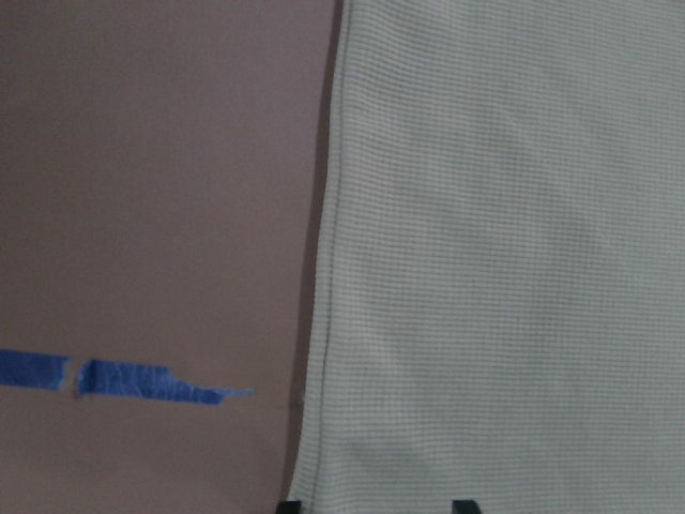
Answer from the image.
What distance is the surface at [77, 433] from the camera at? The surface at [77, 433] has a depth from the camera of 14.7cm.
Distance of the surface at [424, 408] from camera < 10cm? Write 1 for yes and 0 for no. 0
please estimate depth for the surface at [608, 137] The surface at [608, 137] appears at a camera distance of 18.7cm.
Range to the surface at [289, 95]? In this image, the depth of the surface at [289, 95] is roughly 16.3cm.
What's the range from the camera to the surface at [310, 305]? The range from the camera to the surface at [310, 305] is 16.3cm.
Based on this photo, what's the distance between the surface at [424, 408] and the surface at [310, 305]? The surface at [310, 305] lies at a distance from the surface at [424, 408] of about 5.3cm.
